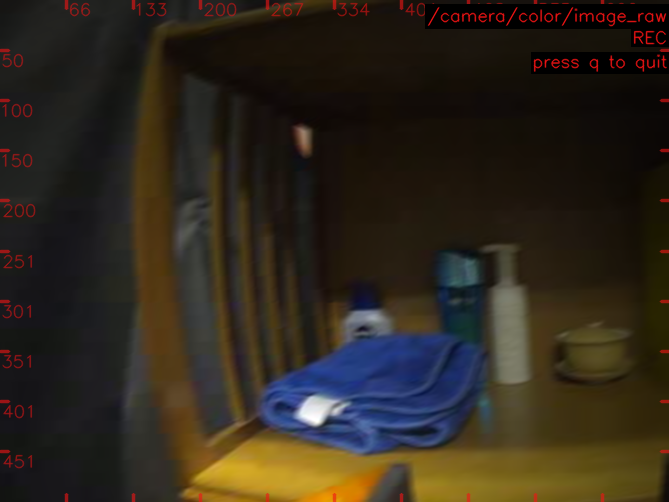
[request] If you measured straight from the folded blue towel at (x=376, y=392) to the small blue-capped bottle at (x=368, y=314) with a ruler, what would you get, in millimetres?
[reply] approximately 210 millimetres
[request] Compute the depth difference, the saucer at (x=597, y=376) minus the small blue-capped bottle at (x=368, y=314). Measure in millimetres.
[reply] approximately -126 millimetres
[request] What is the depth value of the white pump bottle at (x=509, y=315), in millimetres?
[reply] approximately 596 millimetres
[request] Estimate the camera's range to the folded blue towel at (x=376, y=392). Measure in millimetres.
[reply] approximately 452 millimetres
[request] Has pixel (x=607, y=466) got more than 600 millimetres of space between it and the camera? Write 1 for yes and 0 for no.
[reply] 0
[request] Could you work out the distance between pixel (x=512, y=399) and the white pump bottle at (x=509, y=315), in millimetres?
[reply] approximately 120 millimetres
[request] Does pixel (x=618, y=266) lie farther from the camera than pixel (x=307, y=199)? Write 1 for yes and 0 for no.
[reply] 0
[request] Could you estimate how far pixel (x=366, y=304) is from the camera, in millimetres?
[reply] approximately 663 millimetres
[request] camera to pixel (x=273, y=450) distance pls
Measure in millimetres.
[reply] approximately 457 millimetres
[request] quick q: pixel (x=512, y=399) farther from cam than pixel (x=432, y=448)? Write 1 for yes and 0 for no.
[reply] 1
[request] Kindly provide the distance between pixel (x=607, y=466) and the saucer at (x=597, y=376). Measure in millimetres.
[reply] approximately 222 millimetres
